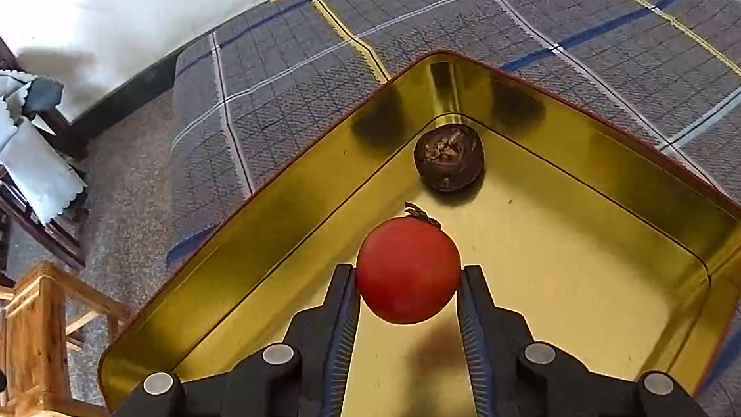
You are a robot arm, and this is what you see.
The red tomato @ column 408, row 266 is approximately 1.2 inches in width.
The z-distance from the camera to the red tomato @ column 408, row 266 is 4.2 inches.
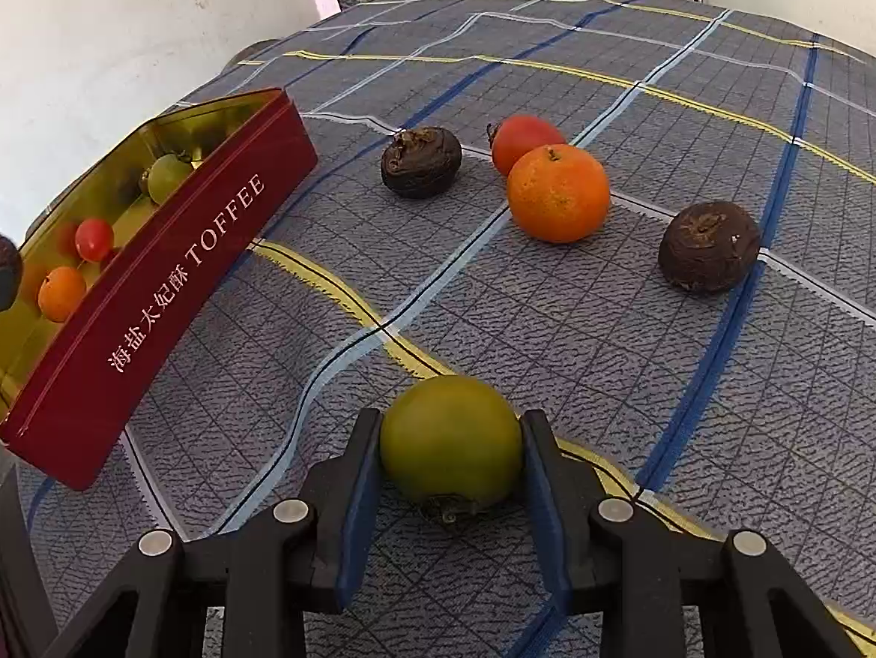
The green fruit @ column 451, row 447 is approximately 1.3 inches in width.
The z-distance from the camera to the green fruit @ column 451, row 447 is 4.0 inches.
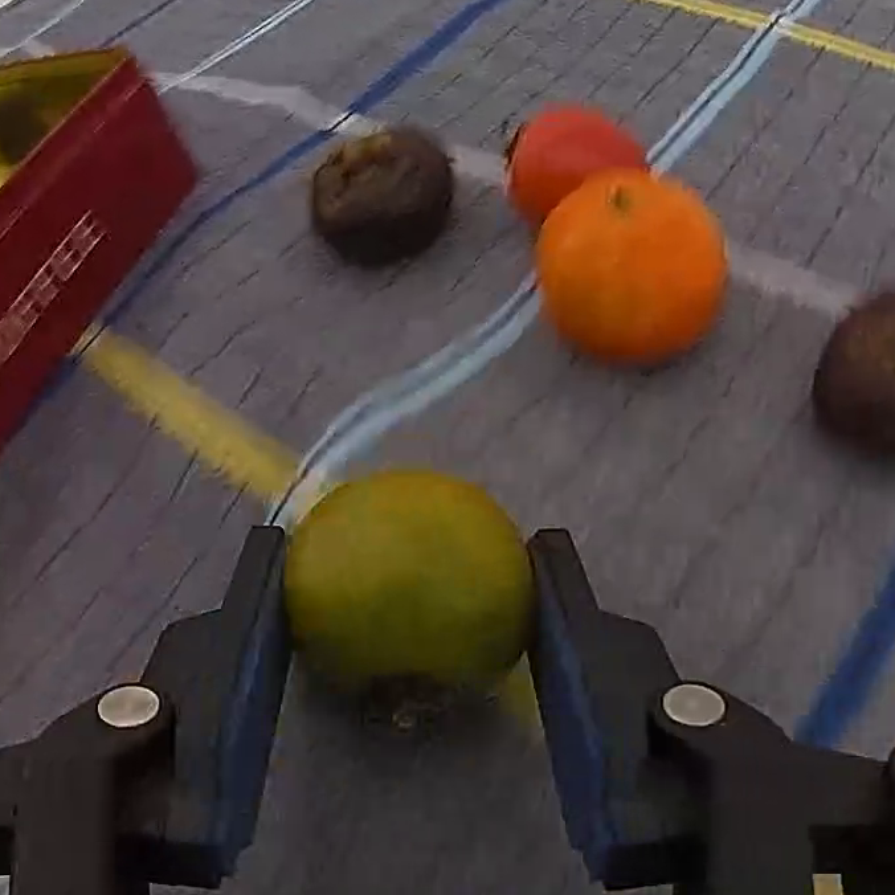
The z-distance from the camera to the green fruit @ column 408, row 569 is 4.1 inches.
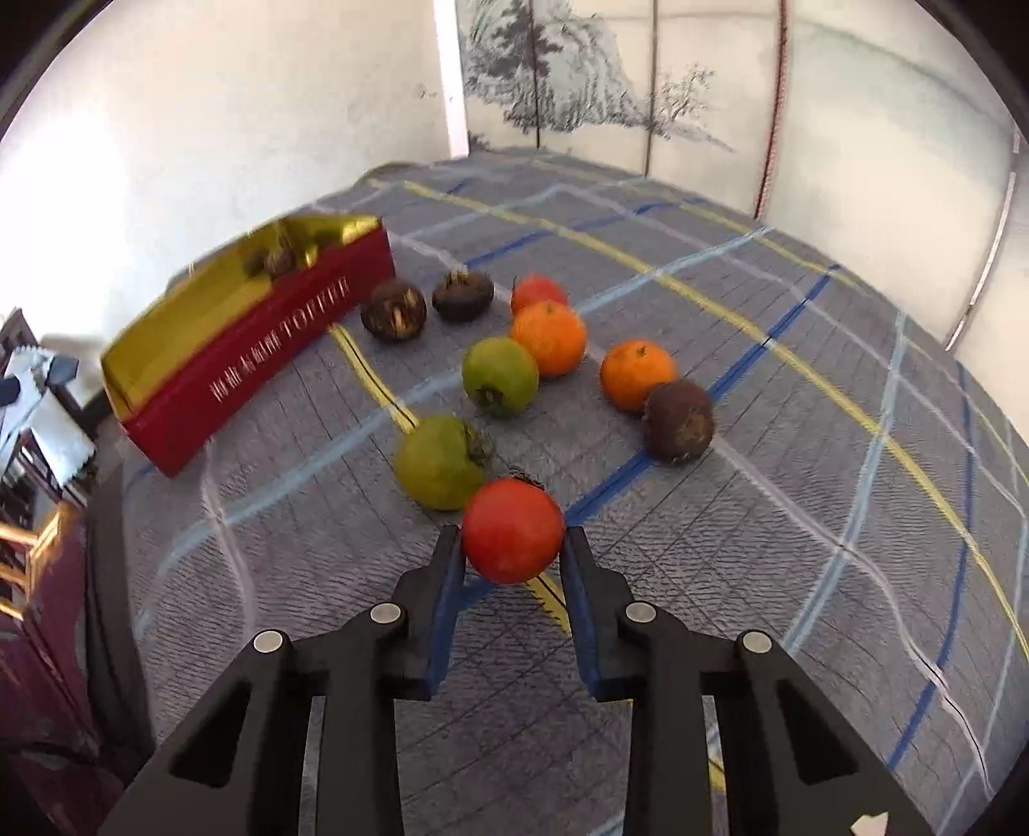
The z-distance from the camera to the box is 6.8 inches.
